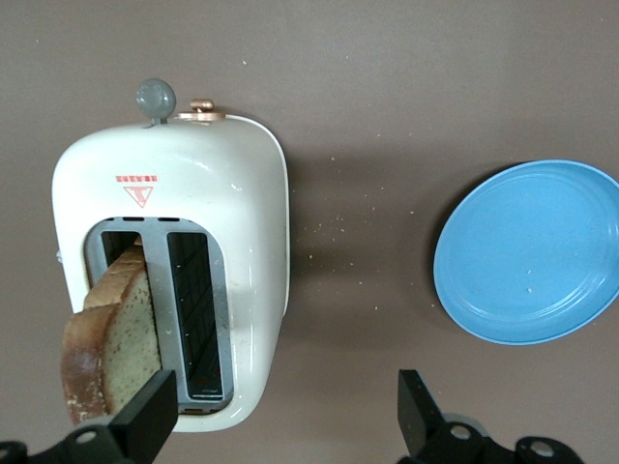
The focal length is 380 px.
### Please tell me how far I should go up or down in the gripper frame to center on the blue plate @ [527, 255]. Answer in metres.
The gripper should go 0.022 metres up.

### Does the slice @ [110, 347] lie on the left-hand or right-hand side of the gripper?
Easy: left.

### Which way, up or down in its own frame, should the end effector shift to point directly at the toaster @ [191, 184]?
Move the gripper up.

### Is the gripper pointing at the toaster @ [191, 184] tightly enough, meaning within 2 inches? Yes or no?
No.

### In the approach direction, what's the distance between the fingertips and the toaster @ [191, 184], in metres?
Still 0.058 metres.

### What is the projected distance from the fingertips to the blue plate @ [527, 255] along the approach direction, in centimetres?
Close to 22.8 centimetres.

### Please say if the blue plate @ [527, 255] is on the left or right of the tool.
Confirmed: right.

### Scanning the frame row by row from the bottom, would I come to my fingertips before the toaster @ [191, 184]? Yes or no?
Yes.

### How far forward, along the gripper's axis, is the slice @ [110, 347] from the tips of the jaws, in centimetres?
Approx. 3.1 centimetres.

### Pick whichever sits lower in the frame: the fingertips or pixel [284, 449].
Pixel [284, 449] is lower in the frame.

